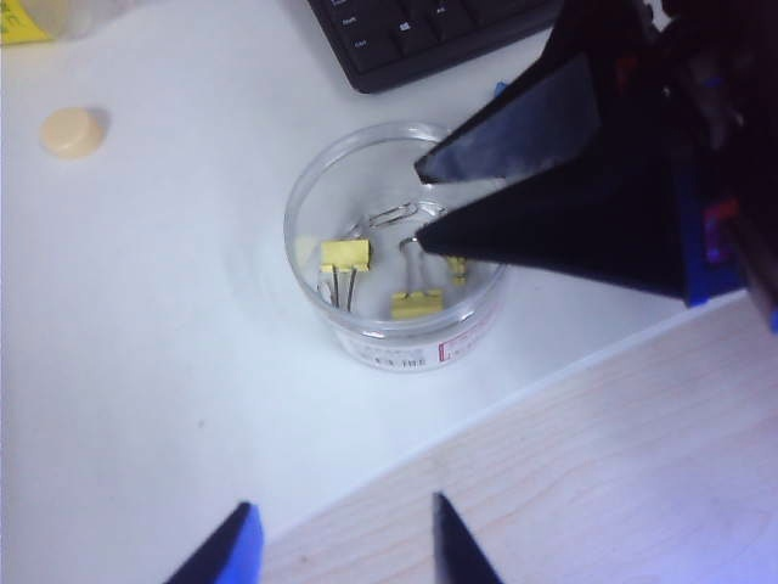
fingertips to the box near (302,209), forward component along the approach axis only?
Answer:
167 mm from the fingertips.
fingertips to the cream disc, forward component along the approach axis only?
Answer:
274 mm.
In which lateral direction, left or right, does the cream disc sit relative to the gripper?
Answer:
The answer is left.
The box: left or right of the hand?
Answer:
Confirmed: left.
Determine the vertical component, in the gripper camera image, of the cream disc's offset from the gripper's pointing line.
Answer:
I'd say 3 mm up.
